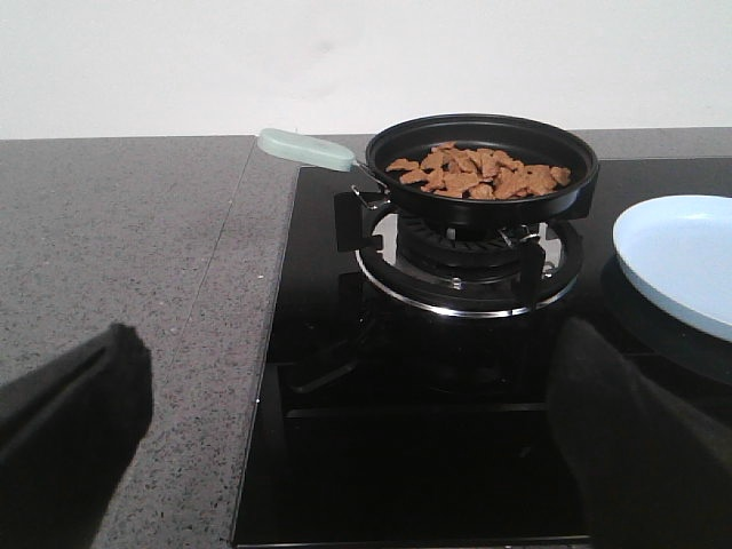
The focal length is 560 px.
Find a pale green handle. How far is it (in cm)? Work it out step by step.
Location: (288, 145)
Endpoints: (257, 138), (354, 160)
Span in pixels = √((354 − 257)² + (160 − 138)²) = 99 px
True span ≈ 6.5 cm
Distance = focal length × true span / span in pixels = 560 × 6.5 / 99 = 36.8 cm
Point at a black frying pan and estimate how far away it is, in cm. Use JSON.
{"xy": [532, 142], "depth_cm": 46.0}
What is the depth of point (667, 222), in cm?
47.6
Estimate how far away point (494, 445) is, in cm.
30.0
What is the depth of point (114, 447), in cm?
8.4
